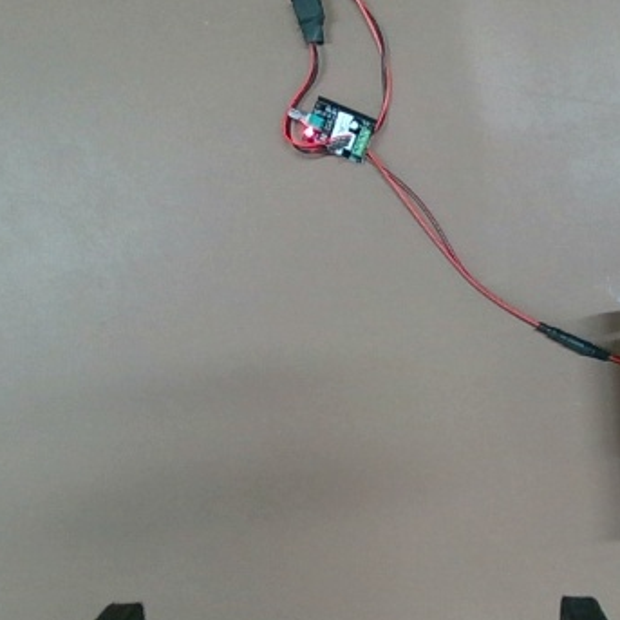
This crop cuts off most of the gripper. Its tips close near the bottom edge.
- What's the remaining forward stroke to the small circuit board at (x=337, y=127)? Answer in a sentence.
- The approach depth from the fingertips to the small circuit board at (x=337, y=127) is about 387 millimeters.
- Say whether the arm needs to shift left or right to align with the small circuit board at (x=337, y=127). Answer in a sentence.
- Relative to the end effector, the small circuit board at (x=337, y=127) falls on the left.
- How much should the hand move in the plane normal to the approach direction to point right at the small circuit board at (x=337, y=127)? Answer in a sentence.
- The alignment correction needed for the small circuit board at (x=337, y=127) in the gripper frame is 39 millimeters left and 200 millimeters up.
